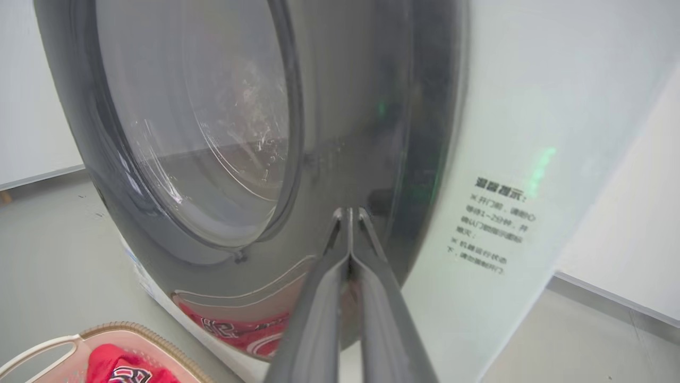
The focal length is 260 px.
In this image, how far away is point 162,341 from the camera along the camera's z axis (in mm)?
355

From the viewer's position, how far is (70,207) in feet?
2.934

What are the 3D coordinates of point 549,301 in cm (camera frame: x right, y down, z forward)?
(61.8, 26.2, 74.9)

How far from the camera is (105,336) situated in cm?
36.6

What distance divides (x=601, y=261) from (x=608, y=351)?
0.223m

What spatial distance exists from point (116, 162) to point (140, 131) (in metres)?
0.050

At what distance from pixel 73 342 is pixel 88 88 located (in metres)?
0.338

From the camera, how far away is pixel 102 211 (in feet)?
2.948

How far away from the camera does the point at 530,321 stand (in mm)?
678

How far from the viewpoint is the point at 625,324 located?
0.693m

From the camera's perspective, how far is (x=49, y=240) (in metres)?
0.739

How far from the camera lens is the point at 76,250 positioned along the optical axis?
0.718 m

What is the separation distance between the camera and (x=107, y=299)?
23.36 inches

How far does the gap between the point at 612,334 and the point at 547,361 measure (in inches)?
10.47

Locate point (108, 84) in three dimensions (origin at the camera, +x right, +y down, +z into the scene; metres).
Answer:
(-0.259, -0.144, 0.285)

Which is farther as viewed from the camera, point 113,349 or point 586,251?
point 586,251

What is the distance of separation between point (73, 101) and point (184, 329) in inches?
17.92

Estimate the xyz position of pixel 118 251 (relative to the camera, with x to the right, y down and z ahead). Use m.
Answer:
(-0.631, 0.111, 0.737)

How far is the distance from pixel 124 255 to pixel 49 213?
410mm
